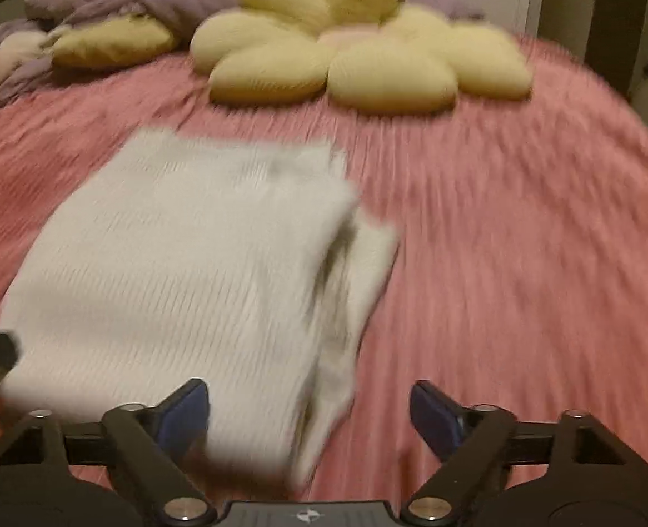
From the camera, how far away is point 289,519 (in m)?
0.053

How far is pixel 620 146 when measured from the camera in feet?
1.348

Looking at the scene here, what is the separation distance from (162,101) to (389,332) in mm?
493

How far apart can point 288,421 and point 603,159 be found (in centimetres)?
43.8

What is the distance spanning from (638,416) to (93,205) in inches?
14.25

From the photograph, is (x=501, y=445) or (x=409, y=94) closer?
(x=501, y=445)

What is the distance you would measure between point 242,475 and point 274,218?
0.463 feet

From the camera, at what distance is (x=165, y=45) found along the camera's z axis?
71.9 cm

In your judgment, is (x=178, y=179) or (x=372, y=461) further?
(x=178, y=179)

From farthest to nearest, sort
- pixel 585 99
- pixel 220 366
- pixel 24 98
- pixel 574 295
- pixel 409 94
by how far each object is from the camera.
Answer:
pixel 24 98
pixel 585 99
pixel 409 94
pixel 574 295
pixel 220 366

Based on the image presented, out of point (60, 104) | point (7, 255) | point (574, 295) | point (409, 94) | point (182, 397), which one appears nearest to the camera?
point (182, 397)

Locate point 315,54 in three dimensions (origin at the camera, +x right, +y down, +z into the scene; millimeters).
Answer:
(-9, -274, 494)

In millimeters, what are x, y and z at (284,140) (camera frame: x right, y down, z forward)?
(-39, -122, 399)

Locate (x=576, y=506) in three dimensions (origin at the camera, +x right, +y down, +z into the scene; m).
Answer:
(0.041, 0.038, 0.049)

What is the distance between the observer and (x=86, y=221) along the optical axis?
23.5cm

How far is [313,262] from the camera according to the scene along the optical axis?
0.209m

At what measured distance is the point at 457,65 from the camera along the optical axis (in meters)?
0.469

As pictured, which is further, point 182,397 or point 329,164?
point 329,164

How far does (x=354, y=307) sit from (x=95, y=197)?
0.194m

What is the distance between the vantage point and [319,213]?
23.9cm

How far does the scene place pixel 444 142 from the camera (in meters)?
0.392

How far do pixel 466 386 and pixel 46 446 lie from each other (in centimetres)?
19.0

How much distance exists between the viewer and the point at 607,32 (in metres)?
2.431
